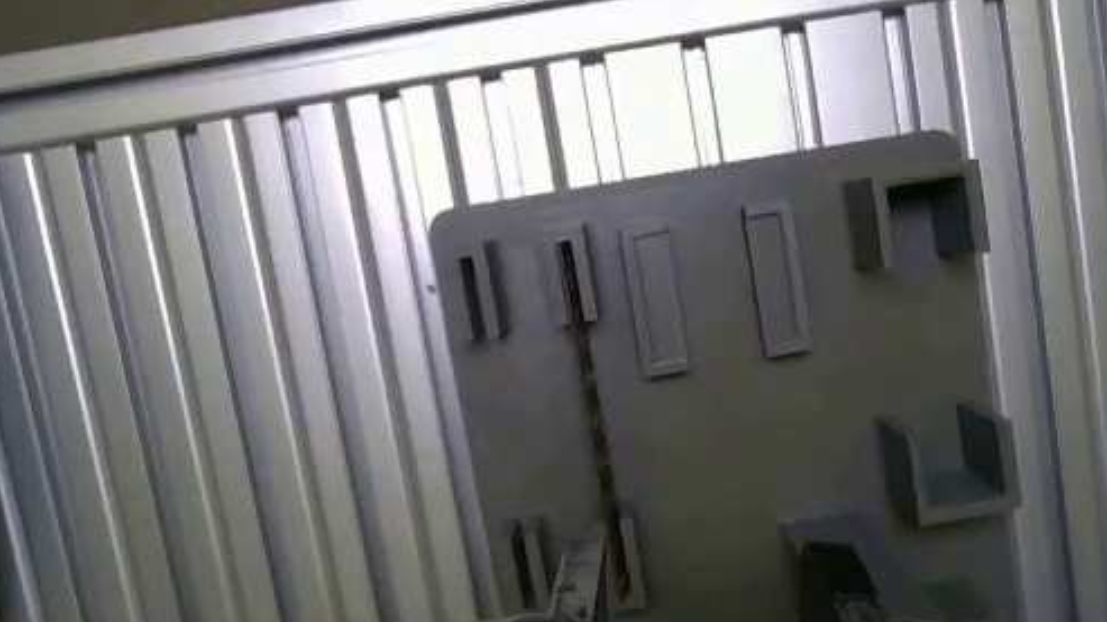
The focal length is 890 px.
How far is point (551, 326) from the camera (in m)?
0.342
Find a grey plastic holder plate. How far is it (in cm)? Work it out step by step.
Location: (784, 304)
Edges: (475, 476), (989, 391)
Size in pixels = √((989 - 475)² + (476 - 391)²) = 521 px
Physical size ≈ 20.6 cm
Depth = focal length · physical size / size in pixels = 890 · 20.6 / 521 = 35.2 cm
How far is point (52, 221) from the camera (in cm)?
34.3
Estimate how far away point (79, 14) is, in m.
1.079
